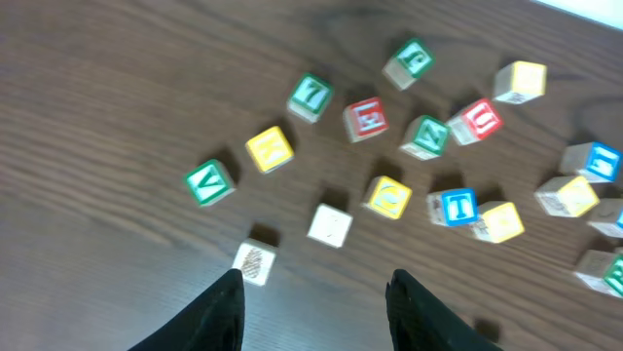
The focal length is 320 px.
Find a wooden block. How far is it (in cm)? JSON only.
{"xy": [522, 77], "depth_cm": 29.7}
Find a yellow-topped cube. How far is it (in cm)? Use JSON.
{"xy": [387, 196], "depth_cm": 28.1}
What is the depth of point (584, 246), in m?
0.32
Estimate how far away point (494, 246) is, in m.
0.32
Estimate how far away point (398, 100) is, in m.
0.32
